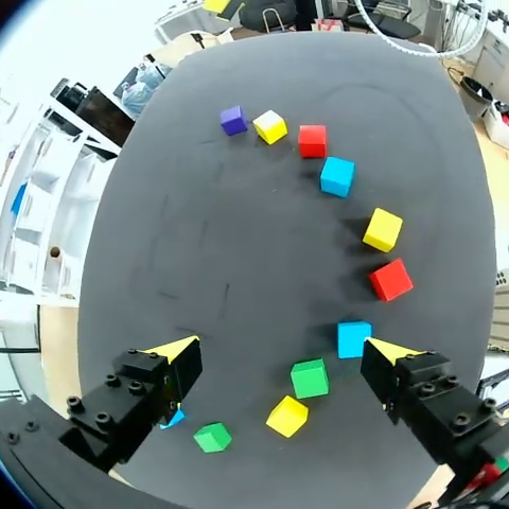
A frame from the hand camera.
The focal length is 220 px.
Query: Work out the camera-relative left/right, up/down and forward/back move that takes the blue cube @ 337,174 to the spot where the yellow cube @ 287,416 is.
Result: left 2 inches, down 10 inches and back 1 inch
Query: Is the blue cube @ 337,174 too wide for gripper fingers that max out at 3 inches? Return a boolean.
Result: false
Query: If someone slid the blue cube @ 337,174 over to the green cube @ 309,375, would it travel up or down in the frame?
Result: down
